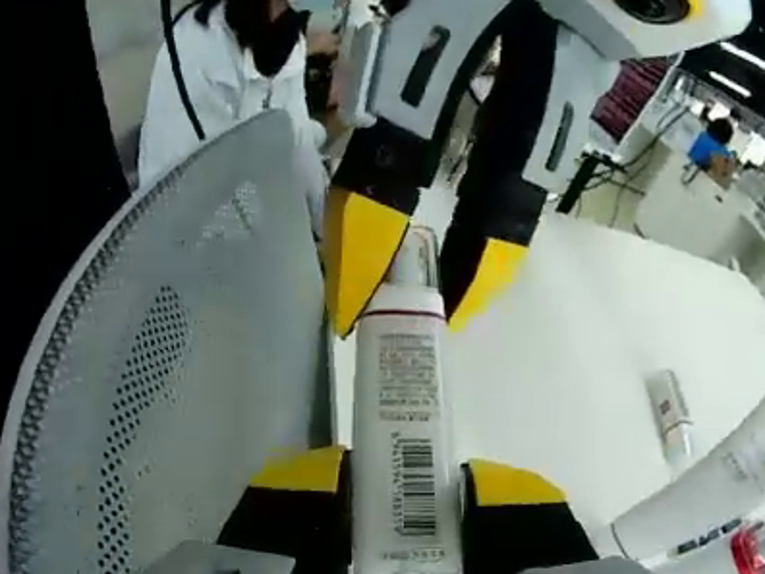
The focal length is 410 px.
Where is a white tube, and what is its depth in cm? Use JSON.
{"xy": [694, 491], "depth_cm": 17.8}
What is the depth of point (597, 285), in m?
0.550
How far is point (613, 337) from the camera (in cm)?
46.7
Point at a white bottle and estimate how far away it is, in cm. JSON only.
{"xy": [408, 536], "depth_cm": 8.5}
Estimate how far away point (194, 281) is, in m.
0.182
